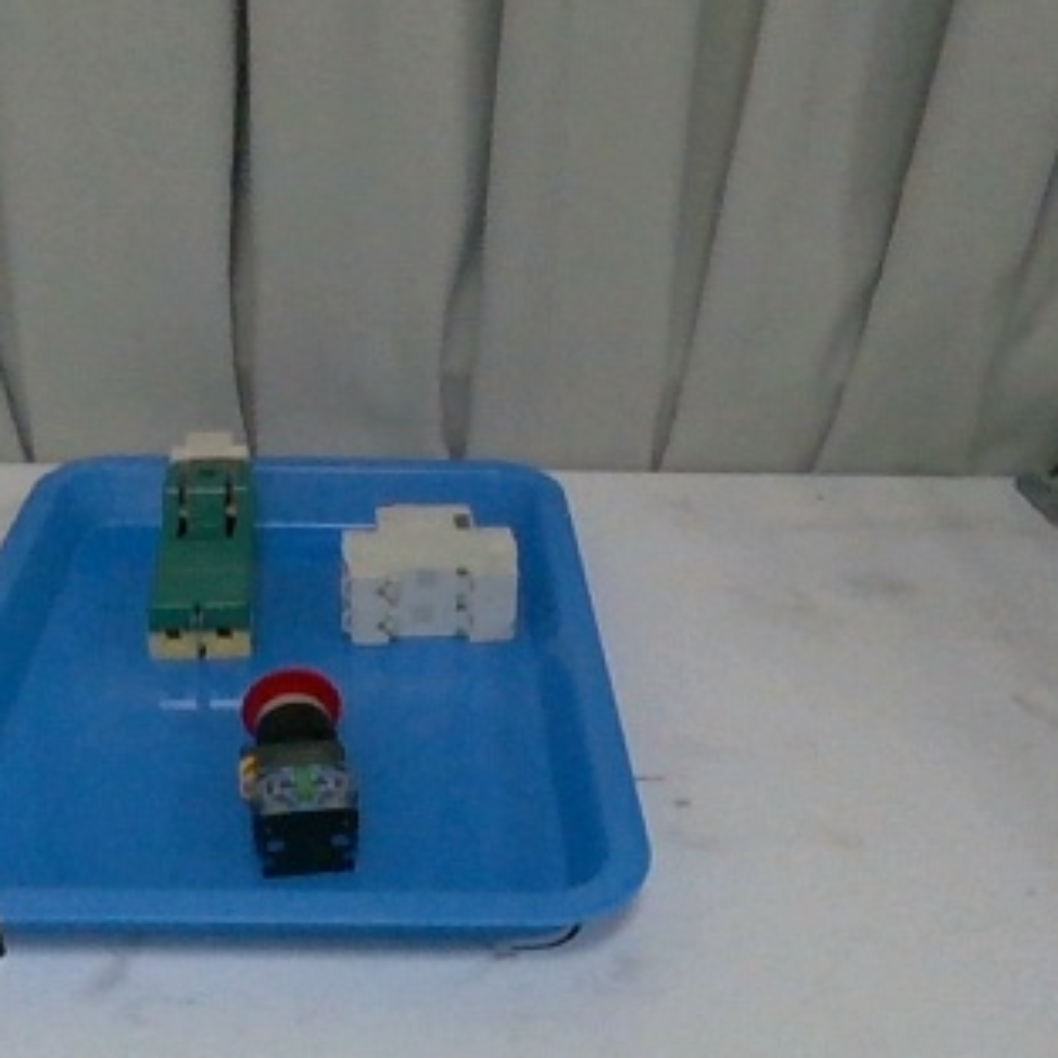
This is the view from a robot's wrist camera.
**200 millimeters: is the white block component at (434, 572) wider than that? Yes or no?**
no

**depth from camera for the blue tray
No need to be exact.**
about 529 millimeters

